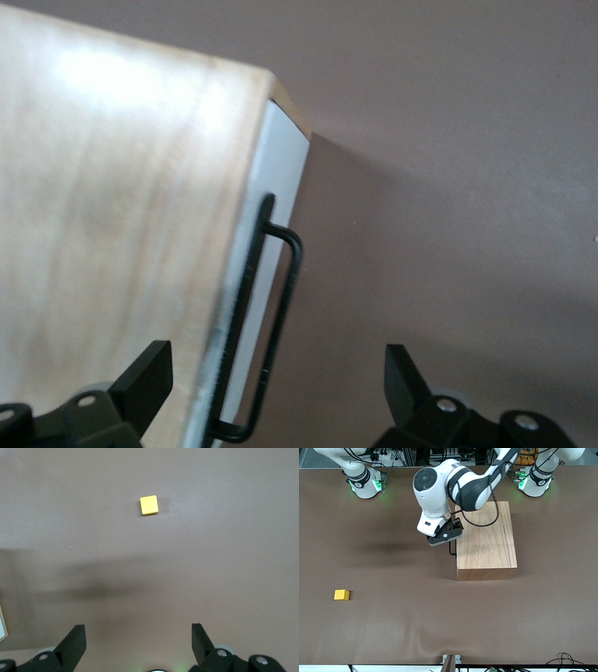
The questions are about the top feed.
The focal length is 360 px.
Camera distance of the point at (429, 319)? Tell me briefly.
Answer:
Somewhere near 39.7 cm.
Camera distance of the point at (495, 430)? Tell me briefly.
Answer:
Somewhere near 10.1 cm.
Camera distance of the point at (298, 206)? Tell me briefly.
Answer:
Somewhere near 40.7 cm.
Camera distance of the point at (17, 332)? Tell me briefly.
Answer:
Somewhere near 22.4 cm.
Camera distance of the point at (459, 38)? Tell me briefly.
Answer:
Somewhere near 36.7 cm.
